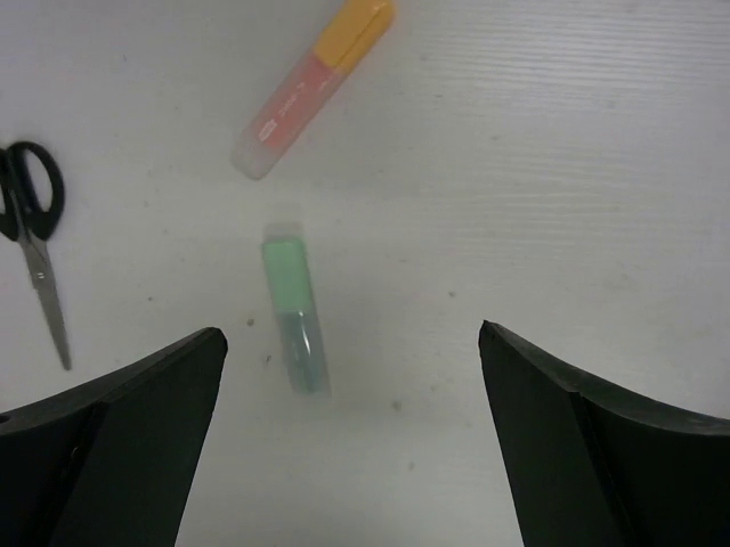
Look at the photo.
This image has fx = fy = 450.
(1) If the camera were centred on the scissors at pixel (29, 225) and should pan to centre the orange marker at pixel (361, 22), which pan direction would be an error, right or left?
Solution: left
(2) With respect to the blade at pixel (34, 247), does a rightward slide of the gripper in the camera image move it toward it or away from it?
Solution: away from it
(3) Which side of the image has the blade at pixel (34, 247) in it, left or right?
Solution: left
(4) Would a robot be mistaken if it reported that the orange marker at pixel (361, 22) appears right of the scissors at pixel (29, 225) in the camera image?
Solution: no
